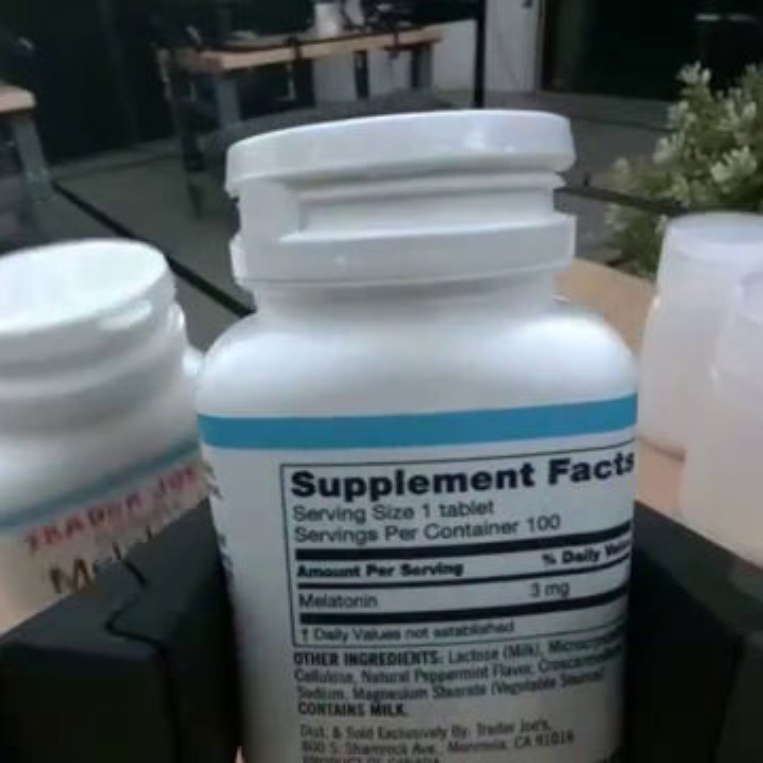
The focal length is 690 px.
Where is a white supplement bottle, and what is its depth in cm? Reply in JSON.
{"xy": [414, 393], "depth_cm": 6.7}
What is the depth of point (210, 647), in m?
0.07
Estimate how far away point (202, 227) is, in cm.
360.0
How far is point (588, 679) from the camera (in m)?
0.07
